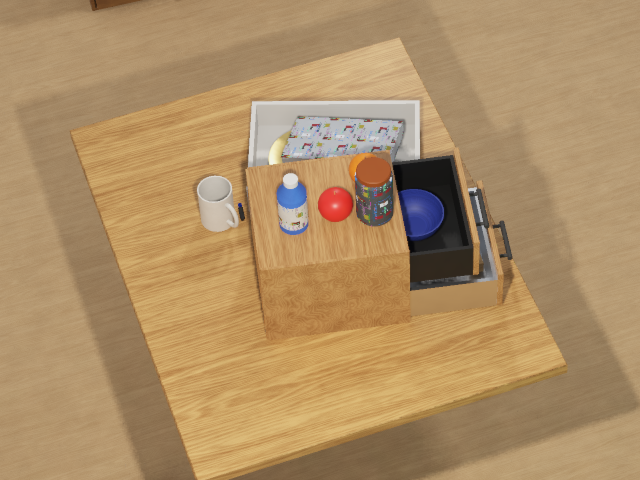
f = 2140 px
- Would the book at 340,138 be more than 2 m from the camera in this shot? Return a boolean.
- True
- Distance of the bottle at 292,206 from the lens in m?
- Approximately 4.32 m
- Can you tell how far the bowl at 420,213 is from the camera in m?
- Approximately 4.55 m
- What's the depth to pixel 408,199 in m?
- Approximately 4.55 m
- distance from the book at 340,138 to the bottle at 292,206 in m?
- Approximately 0.48 m
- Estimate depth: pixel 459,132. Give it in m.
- Approximately 5.87 m
